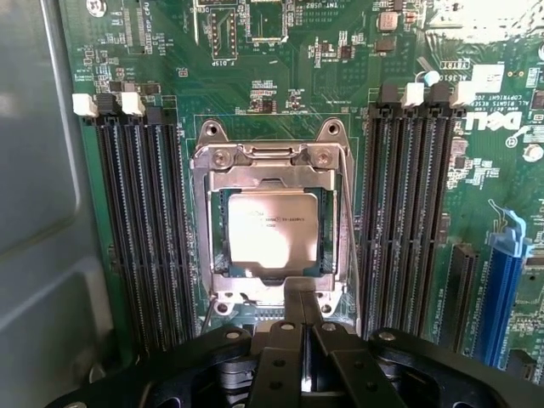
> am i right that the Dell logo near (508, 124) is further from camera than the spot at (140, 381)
Yes.
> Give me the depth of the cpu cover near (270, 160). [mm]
Close to 152 millimetres.
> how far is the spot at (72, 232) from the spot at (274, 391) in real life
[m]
It comes to 0.127 metres.
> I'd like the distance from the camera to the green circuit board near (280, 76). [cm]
Somewhere near 14.7 centimetres.
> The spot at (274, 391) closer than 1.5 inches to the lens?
No.
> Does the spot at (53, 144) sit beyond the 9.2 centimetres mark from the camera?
Yes.
